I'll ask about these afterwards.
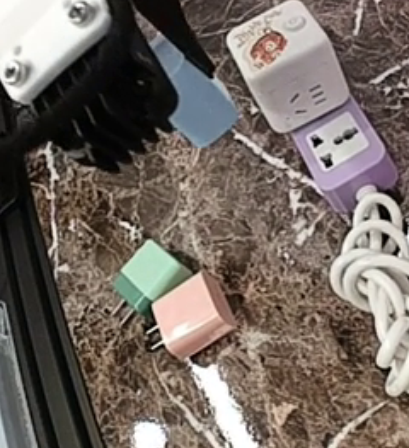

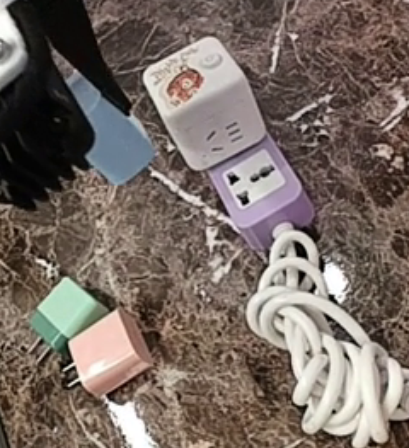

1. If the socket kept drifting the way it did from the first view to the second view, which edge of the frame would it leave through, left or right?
Left
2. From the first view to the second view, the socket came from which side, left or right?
Right
